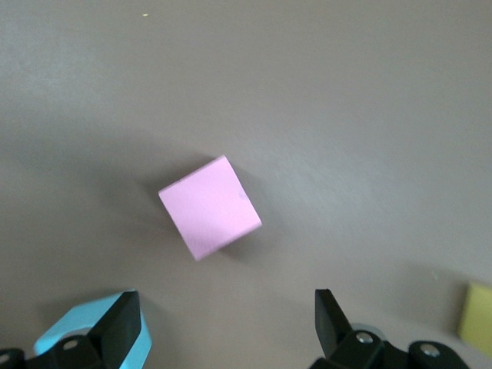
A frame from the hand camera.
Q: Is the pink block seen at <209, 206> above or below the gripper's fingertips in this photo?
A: above
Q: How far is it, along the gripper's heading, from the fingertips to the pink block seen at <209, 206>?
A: roughly 6.9 centimetres
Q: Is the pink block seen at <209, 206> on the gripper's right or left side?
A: left
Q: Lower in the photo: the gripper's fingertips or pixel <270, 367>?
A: pixel <270, 367>
